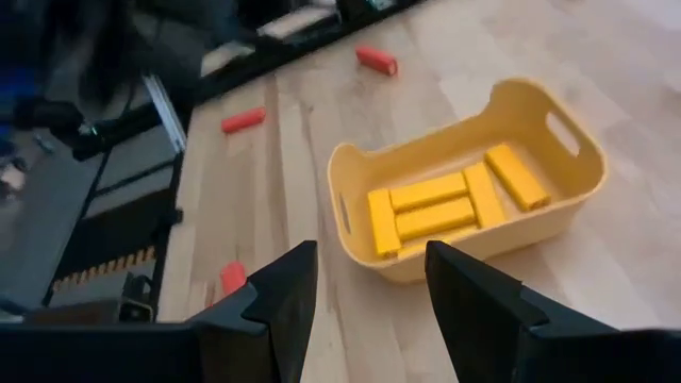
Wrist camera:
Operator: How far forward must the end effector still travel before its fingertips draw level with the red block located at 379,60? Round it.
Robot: 44 cm.
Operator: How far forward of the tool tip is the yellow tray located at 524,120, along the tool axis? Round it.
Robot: 23 cm.
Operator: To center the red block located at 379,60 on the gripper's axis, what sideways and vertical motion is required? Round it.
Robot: 4 cm right / 6 cm up.
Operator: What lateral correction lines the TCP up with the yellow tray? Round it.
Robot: 16 cm right.
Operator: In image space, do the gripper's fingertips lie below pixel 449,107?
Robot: Yes.
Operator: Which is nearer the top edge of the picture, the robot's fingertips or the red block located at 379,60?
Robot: The red block located at 379,60.
